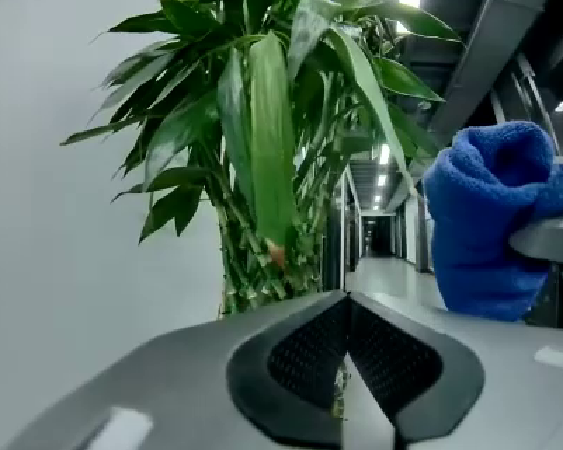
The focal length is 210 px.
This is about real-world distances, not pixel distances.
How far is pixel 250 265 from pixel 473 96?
3214 millimetres

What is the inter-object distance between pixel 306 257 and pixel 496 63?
2.83m

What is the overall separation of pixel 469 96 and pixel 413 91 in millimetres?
2832

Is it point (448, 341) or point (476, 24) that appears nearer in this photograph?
point (448, 341)

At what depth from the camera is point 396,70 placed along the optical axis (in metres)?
0.30

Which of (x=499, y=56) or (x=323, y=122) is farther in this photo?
(x=499, y=56)

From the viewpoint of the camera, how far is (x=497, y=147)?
0.187 feet

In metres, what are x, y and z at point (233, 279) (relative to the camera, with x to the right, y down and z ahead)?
(-0.080, 0.090, 0.364)

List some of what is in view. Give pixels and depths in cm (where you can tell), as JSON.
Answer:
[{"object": "cloth", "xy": [492, 222], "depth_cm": 6.5}, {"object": "plant", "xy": [268, 136]}]

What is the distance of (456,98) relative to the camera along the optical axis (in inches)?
70.77

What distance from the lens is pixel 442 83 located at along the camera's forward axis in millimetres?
1879

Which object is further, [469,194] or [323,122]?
[323,122]

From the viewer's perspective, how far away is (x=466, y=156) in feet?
0.21

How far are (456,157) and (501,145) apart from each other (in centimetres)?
2.3

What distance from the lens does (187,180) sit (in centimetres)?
33.6

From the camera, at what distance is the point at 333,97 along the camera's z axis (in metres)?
0.29

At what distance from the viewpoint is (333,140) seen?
0.31 m

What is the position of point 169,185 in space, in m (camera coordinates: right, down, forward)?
(-0.180, -0.057, 0.333)
